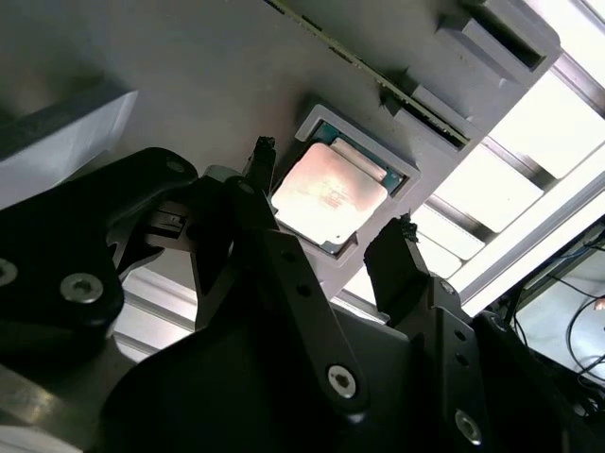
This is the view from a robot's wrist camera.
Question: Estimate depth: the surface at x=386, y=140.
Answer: 17.2 centimetres.

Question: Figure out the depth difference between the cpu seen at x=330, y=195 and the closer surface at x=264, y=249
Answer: 8.7 centimetres.

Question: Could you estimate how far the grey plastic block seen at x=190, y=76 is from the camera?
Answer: 16.0 centimetres.

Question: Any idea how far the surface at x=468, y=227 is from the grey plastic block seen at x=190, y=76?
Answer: 16.1 centimetres.

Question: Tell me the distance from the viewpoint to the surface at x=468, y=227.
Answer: 20.7 centimetres.

